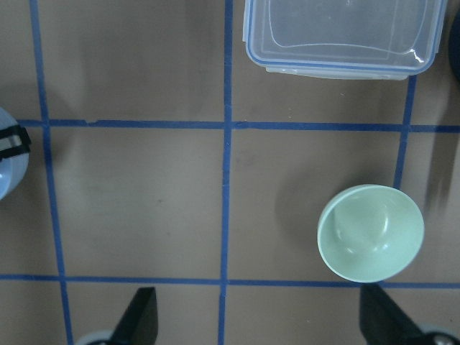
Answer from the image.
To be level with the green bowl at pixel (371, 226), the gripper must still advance 31.3 cm.
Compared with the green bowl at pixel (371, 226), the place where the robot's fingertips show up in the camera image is lower.
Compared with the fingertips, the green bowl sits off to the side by 18.7 cm right.
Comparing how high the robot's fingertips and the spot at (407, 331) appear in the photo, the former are higher.
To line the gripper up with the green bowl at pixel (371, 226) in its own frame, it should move 18.7 cm right and 4.9 cm down.
